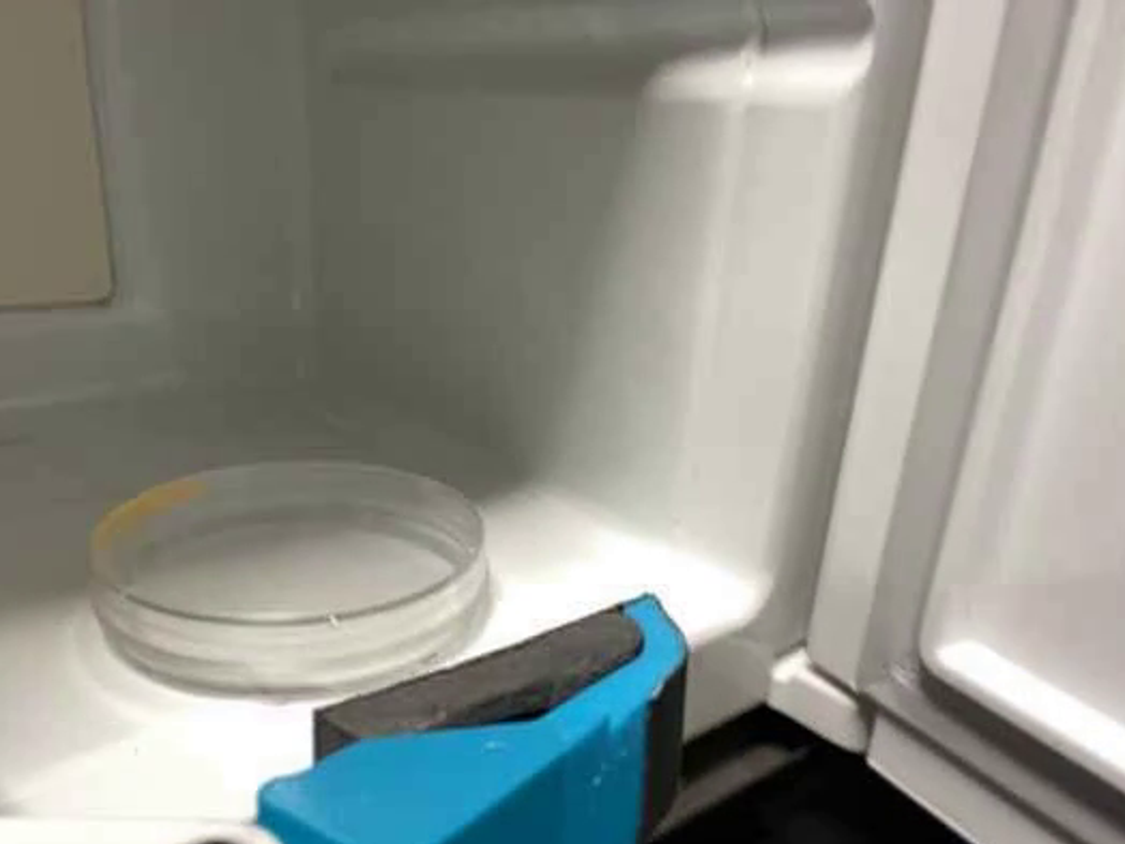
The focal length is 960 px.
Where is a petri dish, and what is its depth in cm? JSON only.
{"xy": [278, 578], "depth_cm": 26.1}
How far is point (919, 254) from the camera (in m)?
0.209
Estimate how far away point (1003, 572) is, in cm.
20.4
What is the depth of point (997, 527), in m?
0.202
